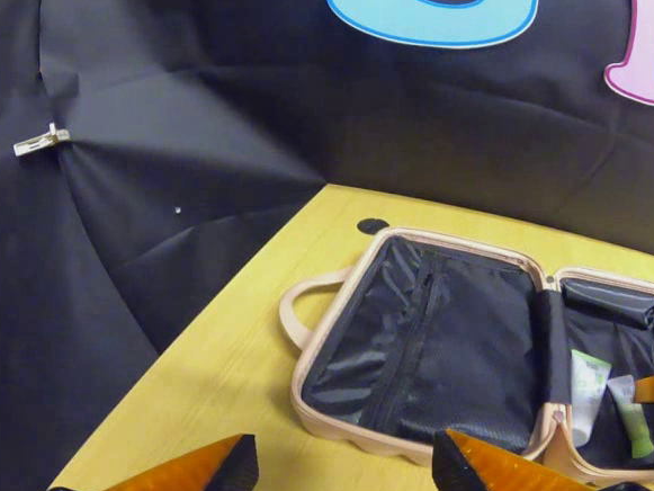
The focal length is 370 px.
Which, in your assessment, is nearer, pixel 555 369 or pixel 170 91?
pixel 555 369

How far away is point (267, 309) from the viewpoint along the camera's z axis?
1.478 feet

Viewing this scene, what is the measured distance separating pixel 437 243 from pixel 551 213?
0.848 feet

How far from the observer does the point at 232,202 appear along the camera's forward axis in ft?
2.180

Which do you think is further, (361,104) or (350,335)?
(361,104)

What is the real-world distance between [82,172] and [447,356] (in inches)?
25.35

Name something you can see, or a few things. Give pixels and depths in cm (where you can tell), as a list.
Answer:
- small suitcase (411, 444): 26.6 cm
- zipped mesh pocket (411, 342)
- suitcase handle (304, 309): 45.2 cm

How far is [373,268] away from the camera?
0.431 meters

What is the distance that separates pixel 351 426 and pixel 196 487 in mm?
222

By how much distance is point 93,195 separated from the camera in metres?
0.544

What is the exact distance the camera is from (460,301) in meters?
0.404

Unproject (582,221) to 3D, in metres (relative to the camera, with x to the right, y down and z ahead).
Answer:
(0.450, -0.060, 0.523)

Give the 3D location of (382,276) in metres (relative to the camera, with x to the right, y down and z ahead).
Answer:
(0.066, 0.042, 0.426)

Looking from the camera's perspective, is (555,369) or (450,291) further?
(450,291)

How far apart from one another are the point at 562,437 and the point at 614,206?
46.0 centimetres

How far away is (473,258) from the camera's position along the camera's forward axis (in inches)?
17.88

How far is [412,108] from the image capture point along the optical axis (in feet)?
1.613

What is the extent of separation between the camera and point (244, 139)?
1.992 feet
